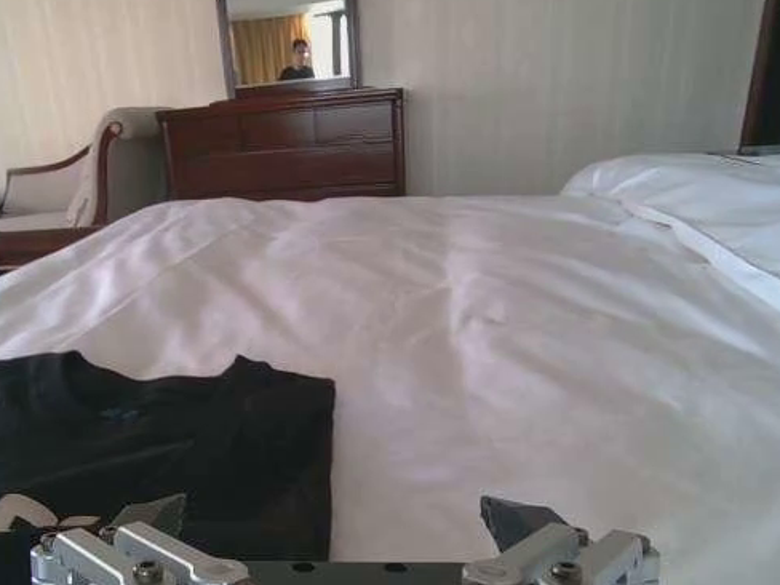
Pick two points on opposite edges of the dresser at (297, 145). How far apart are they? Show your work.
Real size ≈ 113.8 cm
Endpoints: (166, 151), (403, 141)
Size in the image = √((403 - 166)² + (151 - 141)²) = 237 px
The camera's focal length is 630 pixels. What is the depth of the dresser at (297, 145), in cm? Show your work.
Distance from the camera = focal length × real size / size in the image = 630 × 113.8 / 237 = 302.5 cm
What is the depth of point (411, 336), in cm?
60.1
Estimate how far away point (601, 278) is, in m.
0.698
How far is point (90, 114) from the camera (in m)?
3.531
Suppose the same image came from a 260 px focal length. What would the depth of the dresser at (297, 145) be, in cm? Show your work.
Distance from the camera = focal length × real size / size in the image = 260 × 113.8 / 237 = 124.8 cm
